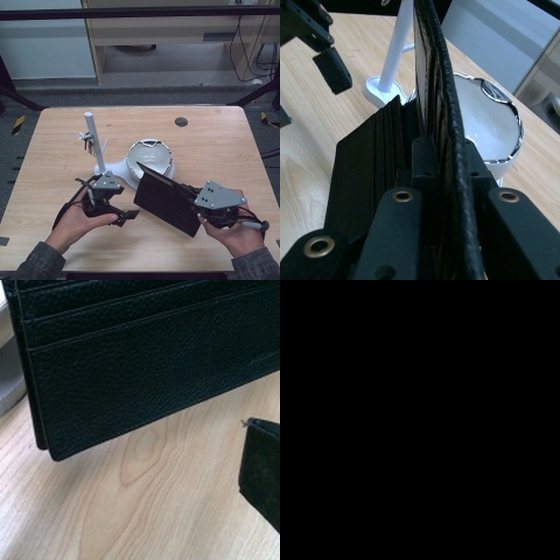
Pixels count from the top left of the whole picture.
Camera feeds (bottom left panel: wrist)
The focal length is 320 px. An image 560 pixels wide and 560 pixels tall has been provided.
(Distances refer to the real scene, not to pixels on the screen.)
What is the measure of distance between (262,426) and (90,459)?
0.392 ft

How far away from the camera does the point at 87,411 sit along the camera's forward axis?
0.473 feet

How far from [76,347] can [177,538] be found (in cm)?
12.1

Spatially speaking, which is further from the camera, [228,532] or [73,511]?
[228,532]

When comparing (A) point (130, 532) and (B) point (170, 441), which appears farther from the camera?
(B) point (170, 441)

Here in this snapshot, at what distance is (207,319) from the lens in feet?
0.54

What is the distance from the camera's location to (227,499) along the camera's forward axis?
20.5cm

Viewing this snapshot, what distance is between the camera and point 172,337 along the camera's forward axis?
6.15 inches

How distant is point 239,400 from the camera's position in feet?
0.82

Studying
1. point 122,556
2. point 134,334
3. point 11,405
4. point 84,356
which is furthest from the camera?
point 11,405

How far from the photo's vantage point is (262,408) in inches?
9.91

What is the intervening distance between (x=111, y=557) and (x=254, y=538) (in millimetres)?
84

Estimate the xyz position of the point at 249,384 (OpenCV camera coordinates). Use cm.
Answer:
(7.9, -2.6, 26.1)

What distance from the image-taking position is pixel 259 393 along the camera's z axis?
259mm

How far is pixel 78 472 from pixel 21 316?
10.1 centimetres

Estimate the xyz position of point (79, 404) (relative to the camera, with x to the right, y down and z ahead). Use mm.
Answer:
(-27, -7, 140)

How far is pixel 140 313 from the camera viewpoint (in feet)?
0.44

